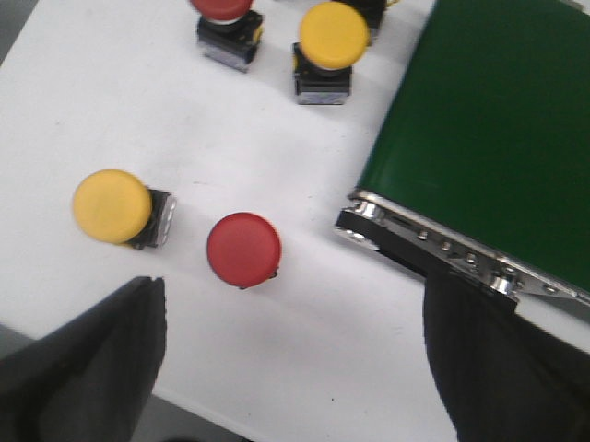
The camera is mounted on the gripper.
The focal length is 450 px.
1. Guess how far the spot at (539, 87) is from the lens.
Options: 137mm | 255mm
255mm
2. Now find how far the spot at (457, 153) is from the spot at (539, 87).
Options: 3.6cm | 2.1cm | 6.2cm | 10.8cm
6.2cm
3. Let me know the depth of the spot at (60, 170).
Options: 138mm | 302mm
302mm
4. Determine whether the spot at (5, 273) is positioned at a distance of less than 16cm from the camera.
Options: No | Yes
No
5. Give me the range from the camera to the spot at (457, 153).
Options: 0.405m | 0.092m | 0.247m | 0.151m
0.247m
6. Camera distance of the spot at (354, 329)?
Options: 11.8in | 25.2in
11.8in
